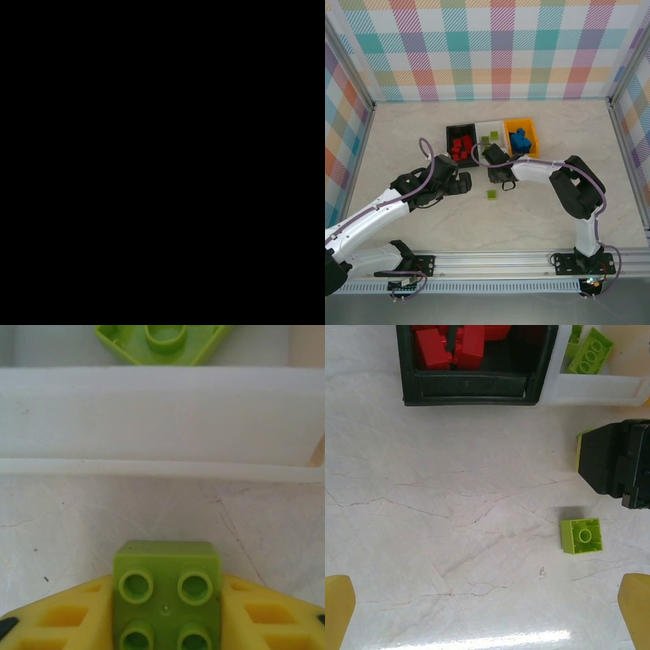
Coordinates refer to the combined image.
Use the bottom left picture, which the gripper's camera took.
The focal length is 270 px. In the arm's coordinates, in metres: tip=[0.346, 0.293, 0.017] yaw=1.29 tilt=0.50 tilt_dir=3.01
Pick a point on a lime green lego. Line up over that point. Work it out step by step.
Lime green lego: at (166, 593)
Going straight down, the gripper lands at: (165, 588)
Offset right in the picture ≈ 0.001 m
Offset up in the picture ≈ 0.004 m
Picture right, in the arm's axes = (cos(yaw), sin(yaw)) = (cos(1.29), sin(1.29)) = (0.277, 0.961)
Picture up, in the arm's axes = (-sin(yaw), cos(yaw)) = (-0.961, 0.277)
Move = offset right × picture right + offset up × picture up = 0.001 × (0.277, 0.961) + 0.004 × (-0.961, 0.277) = (-0.004, 0.002) m
Target = tip + move = (0.346, 0.293) + (-0.004, 0.002) = (0.342, 0.295) m
Length of the move = √((-0.004)² + 0.002²) = 0.004 m
Lined up already (within 0.02 m)? 0.004 < 0.02, so yes
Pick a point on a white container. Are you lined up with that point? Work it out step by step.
White container: at (151, 413)
Going straight down, the gripper lands at: (165, 588)
Offset right in the picture ≈ 0.000 m
Offset up in the picture ≈ 0.050 m
Picture right, in the arm's axes = (cos(yaw), sin(yaw)) = (cos(1.29), sin(1.29)) = (0.277, 0.961)
Picture up, in the arm's axes = (-sin(yaw), cos(yaw)) = (-0.961, 0.277)
Move = offset right × picture right + offset up × picture up = 0.000 × (0.277, 0.961) + 0.050 × (-0.961, 0.277) = (-0.048, 0.014) m
Target = tip + move = (0.346, 0.293) + (-0.048, 0.014) = (0.298, 0.307) m
Length of the move = √((-0.048)² + 0.014²) = 0.050 m
Lined up (within 0.02 m)? 0.050 ≥ 0.02, so no
